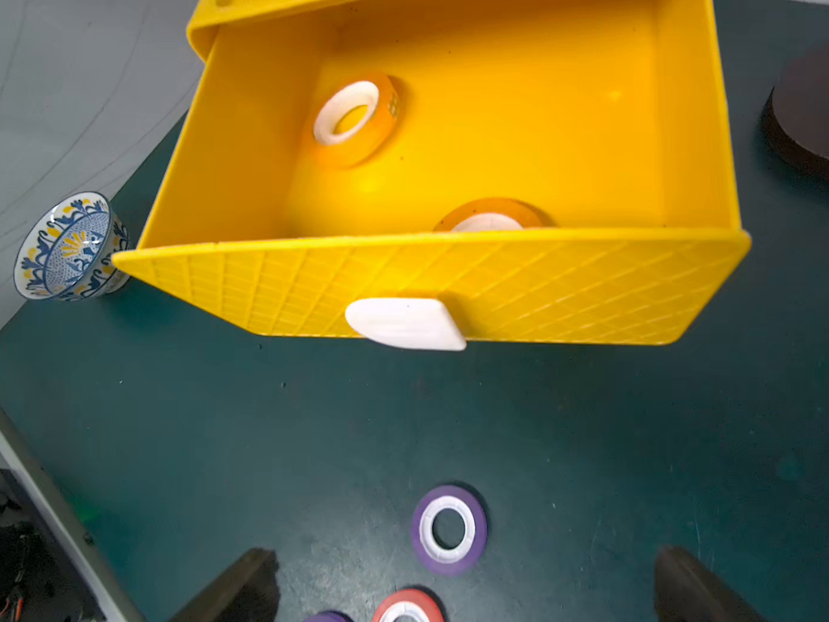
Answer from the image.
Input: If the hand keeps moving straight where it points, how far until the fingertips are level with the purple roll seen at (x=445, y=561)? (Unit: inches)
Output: roughly 4.8 inches
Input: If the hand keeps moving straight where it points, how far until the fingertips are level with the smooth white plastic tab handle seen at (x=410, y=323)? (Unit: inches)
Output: roughly 2.0 inches
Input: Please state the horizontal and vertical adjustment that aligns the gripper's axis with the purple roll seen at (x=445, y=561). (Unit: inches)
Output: left by 0.3 inches / down by 6.1 inches
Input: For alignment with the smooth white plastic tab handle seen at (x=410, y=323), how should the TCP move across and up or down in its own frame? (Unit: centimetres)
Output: left by 1.7 centimetres / up by 4.0 centimetres
